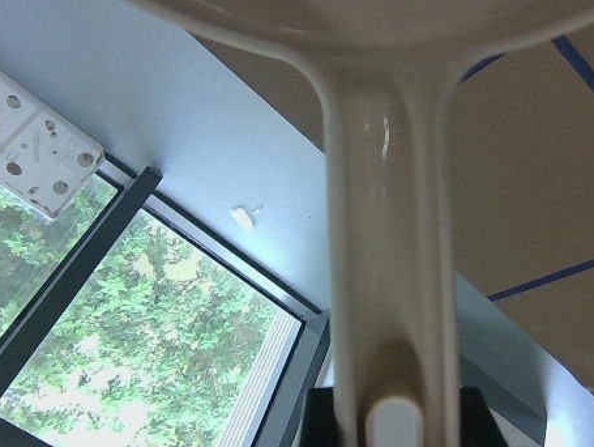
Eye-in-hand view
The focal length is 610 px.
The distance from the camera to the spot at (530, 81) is 0.4 m.
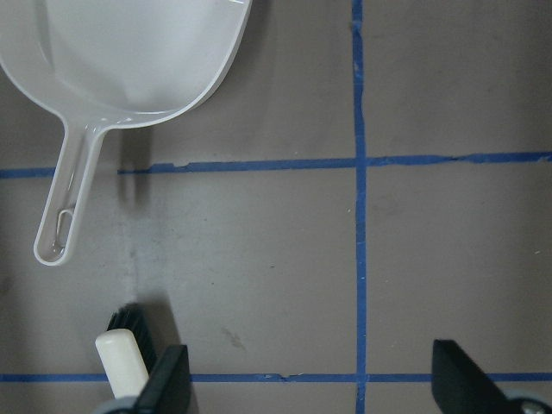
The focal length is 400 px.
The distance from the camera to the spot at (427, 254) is 0.4 m.
